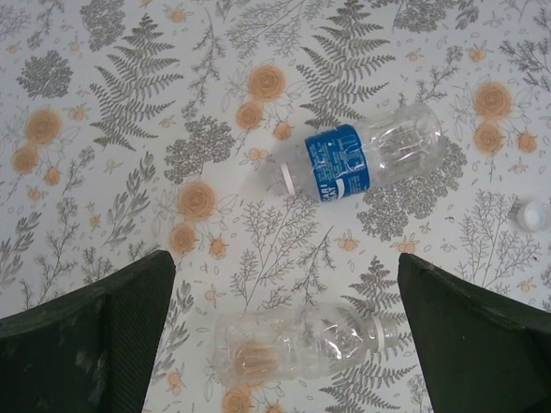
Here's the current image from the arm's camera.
<question>Horizontally speaking, is the loose white cap @ [536, 214] between the blue-labelled bottle @ [355, 161] and the left edge of the image?
(A) yes (B) no</question>
<answer>(B) no</answer>
<question>Is it wrong to say that the loose white cap @ [536, 214] sits right of the blue-labelled bottle @ [355, 161] from the camera's point of view?
(A) no (B) yes</question>
<answer>(A) no</answer>
